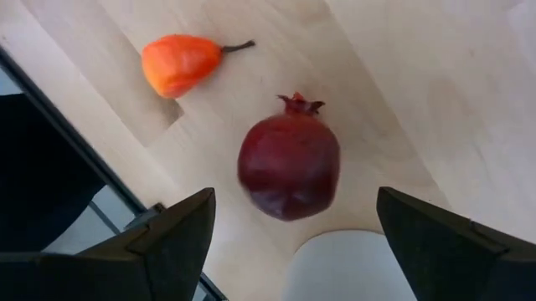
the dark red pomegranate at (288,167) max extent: 5.6 cm.
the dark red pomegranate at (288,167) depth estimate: 9.8 cm.
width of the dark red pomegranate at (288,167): 3.9 cm.
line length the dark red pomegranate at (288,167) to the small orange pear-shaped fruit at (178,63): 6.5 cm.
